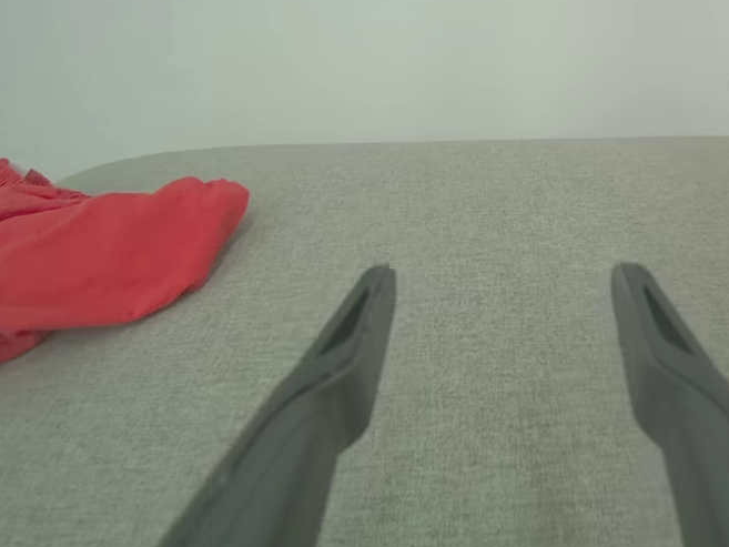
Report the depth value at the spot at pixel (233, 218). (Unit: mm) 306
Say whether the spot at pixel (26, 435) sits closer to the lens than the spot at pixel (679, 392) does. no
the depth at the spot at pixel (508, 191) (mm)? 310
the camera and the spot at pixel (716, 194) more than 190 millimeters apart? yes
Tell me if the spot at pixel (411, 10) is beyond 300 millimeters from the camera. yes
